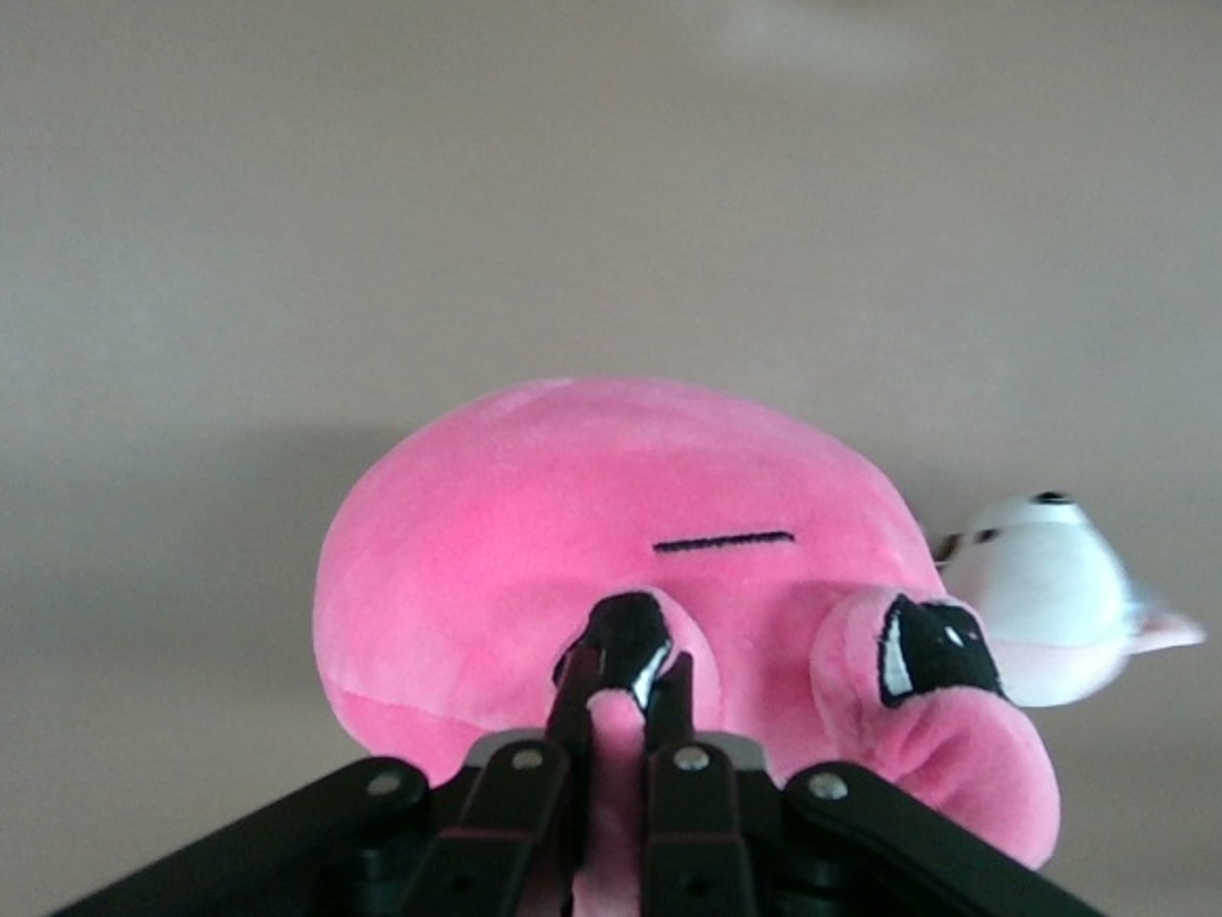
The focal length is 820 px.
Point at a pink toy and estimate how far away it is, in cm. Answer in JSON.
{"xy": [554, 497], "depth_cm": 20.3}
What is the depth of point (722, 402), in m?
0.226
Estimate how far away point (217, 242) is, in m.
0.452
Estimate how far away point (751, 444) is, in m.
0.212
